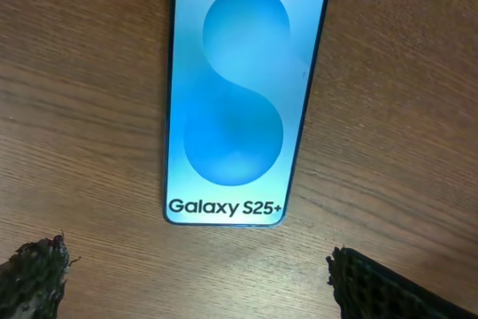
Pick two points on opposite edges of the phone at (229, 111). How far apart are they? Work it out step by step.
True size: about 7.5 cm
Opposite edges: (167, 108), (303, 115)
Apparent size = sqrt((303 - 167)^2 + (115 - 108)^2) = 136 px
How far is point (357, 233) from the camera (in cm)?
20.2
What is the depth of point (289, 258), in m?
0.203
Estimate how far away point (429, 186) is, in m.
0.196
